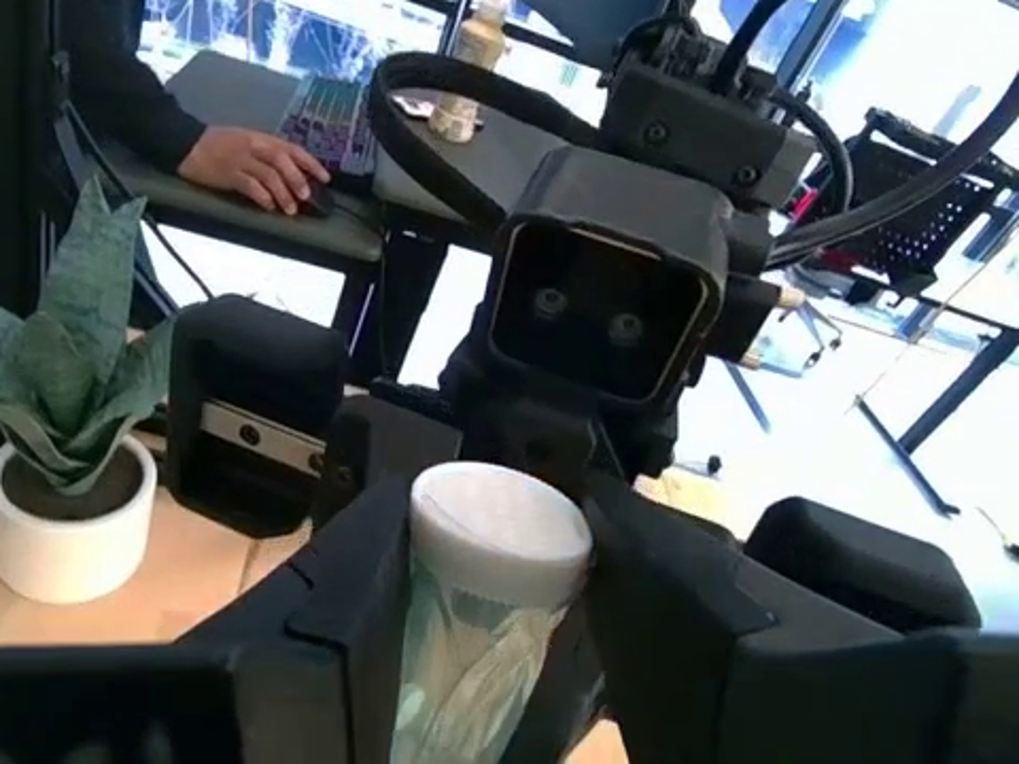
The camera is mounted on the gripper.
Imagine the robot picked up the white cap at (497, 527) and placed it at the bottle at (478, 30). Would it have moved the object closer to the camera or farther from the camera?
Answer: farther
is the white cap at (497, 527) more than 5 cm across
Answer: No.
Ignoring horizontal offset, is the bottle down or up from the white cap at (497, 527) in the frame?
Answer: up
